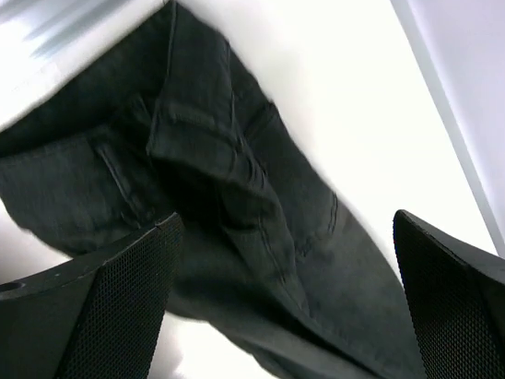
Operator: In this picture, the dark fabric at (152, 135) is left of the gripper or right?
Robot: I'd say left.
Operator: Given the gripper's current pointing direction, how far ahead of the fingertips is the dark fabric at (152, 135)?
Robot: Around 6.9 cm forward.
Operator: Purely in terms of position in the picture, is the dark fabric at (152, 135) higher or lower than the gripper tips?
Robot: The dark fabric at (152, 135) is higher in the picture.
